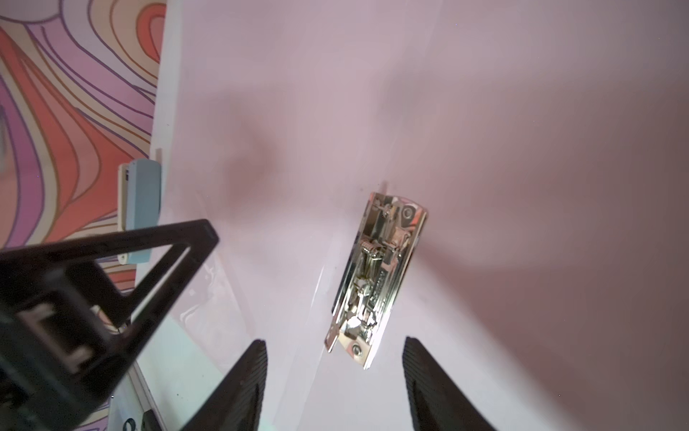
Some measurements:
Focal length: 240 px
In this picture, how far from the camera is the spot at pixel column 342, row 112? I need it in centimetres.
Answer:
16.6 cm
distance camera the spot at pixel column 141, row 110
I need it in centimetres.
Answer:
44.7 cm
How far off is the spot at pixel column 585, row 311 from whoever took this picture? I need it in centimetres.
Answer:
9.5 cm
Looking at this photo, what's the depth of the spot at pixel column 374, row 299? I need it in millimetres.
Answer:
150 mm
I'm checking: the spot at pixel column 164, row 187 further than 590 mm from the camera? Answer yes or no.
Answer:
no
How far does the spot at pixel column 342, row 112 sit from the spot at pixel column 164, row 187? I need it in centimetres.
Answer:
33.6 cm
